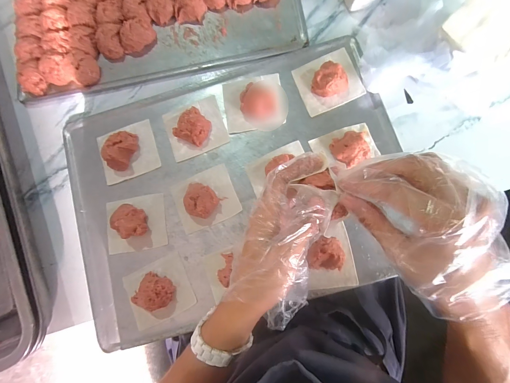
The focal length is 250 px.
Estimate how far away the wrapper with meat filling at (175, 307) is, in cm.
32.1
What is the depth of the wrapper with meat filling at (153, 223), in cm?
33.8
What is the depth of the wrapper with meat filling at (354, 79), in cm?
34.0
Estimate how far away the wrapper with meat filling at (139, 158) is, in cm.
35.6
